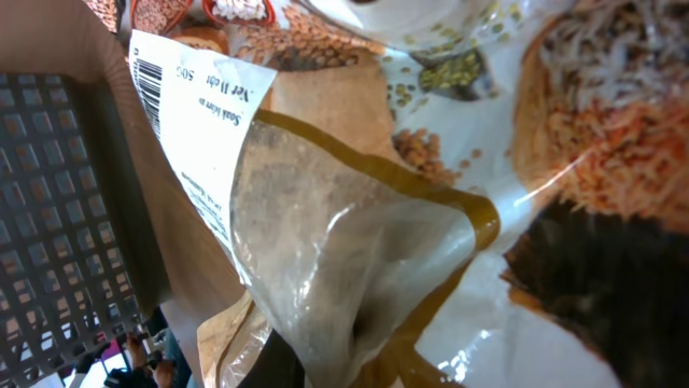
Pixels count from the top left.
Give me the range from the camera to the spot at pixel x=89, y=257. Measure in centimeters.

Looks like 43 centimeters.

Give me the range from the camera to the spot at pixel x=41, y=100. Measure in centimeters.

Looks like 39 centimeters.

Give me the range from the camera to the spot at pixel x=71, y=41. Measure in centimeters.

Looks like 50 centimeters.

Give me the range from the camera to the spot at pixel x=120, y=102. Measure in centimeters.

Looks like 38 centimeters.

Give me the range from the camera to the spot at pixel x=44, y=100. Measure in centimeters.

Looks like 39 centimeters.

Give me the range from the camera to the spot at pixel x=55, y=195. Measure in centimeters.

Looks like 40 centimeters.

Tell me how far into the scene the spot at pixel x=144, y=309 sits, measured from the camera. Measure in centimeters.

The depth is 49 centimeters.

Please compute the straight-line distance between the spot at pixel x=44, y=100 and the spot at pixel x=55, y=195. Measure in centimeters.

Close to 11 centimeters.

